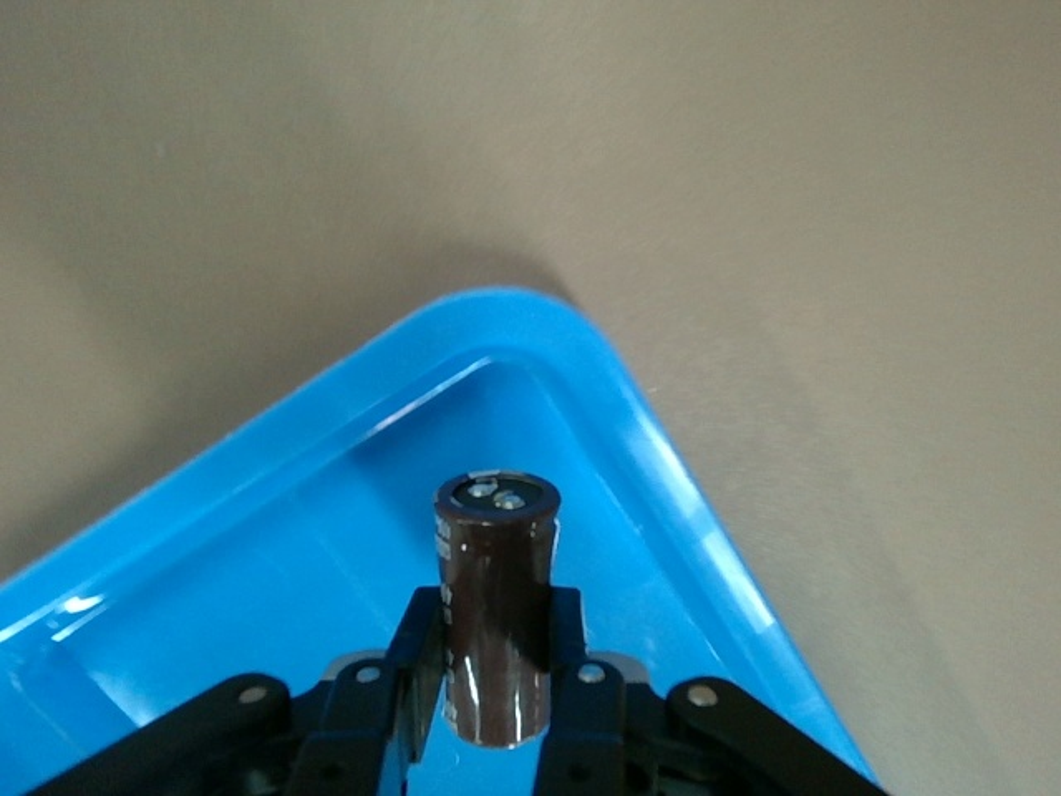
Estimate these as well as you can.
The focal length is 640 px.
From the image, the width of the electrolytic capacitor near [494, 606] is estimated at 2.4 centimeters.
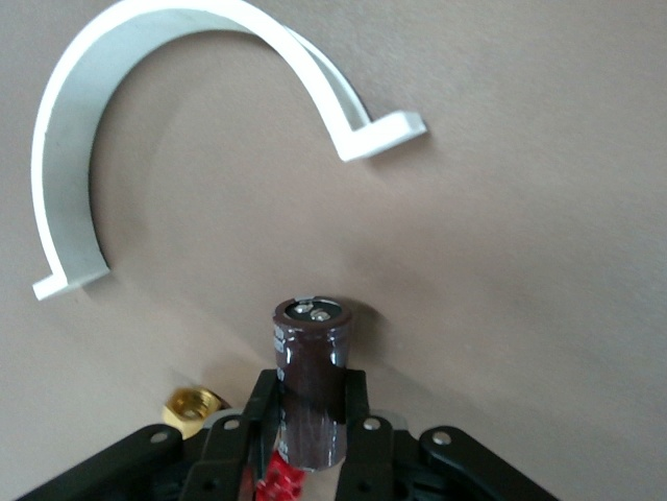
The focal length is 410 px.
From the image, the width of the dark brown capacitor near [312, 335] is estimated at 2.3 centimeters.
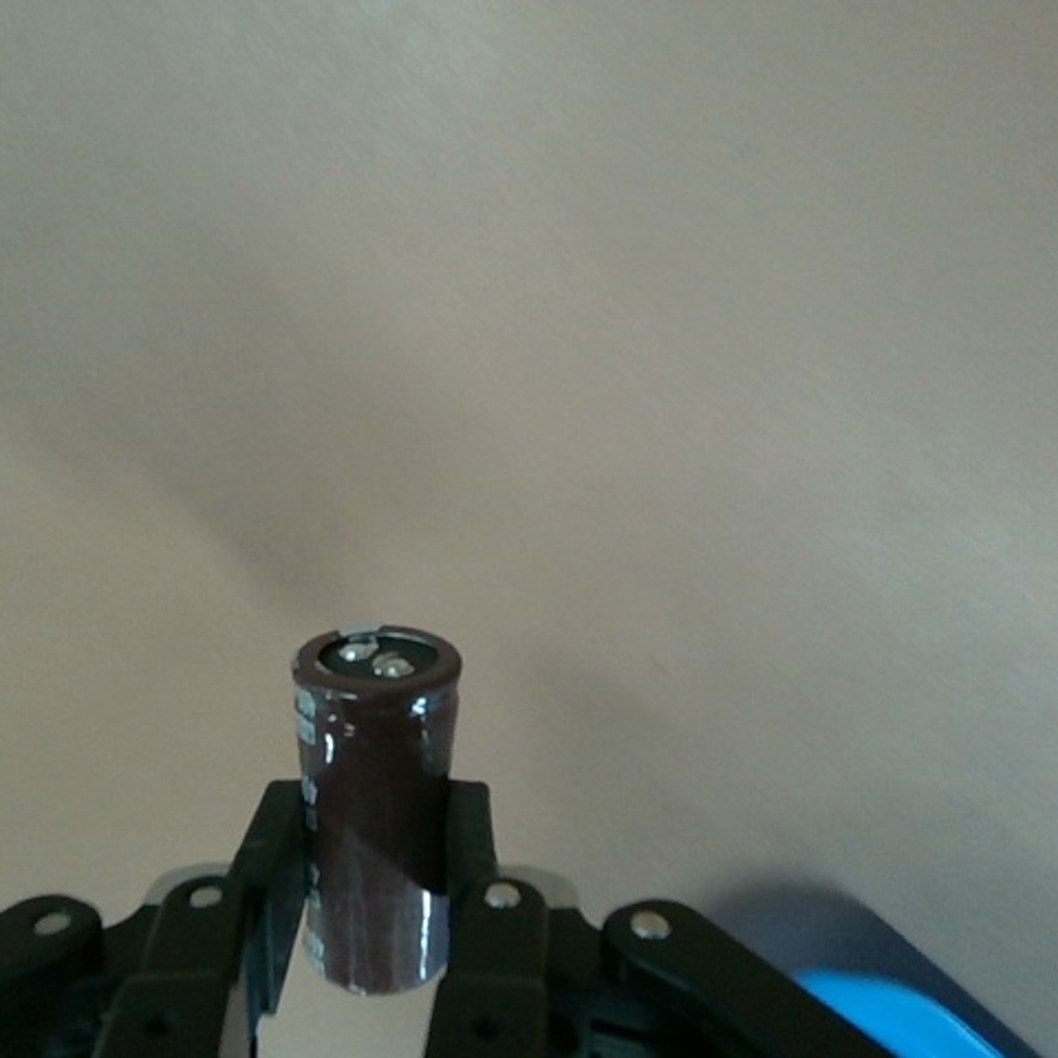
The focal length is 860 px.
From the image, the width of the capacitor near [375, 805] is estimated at 2.4 centimeters.
